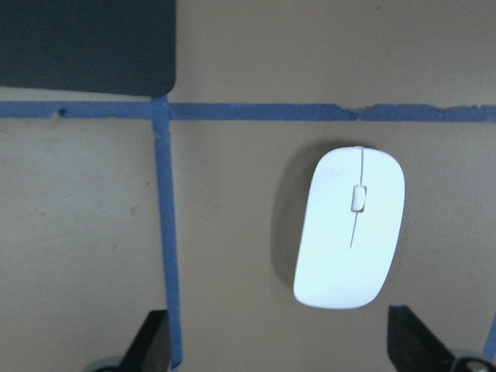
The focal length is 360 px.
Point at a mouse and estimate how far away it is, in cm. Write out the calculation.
Location: (355, 203)
Edges: (303, 220), (397, 237)
Apparent size = sqrt((397 - 303)^2 + (237 - 220)^2) = 96 px
Physical size ≈ 5.6 cm
Distance = focal length * physical size / apparent size = 360 * 5.6 / 96 = 21.0 cm
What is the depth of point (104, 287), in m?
0.252
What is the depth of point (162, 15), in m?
0.189
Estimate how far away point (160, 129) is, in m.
0.212
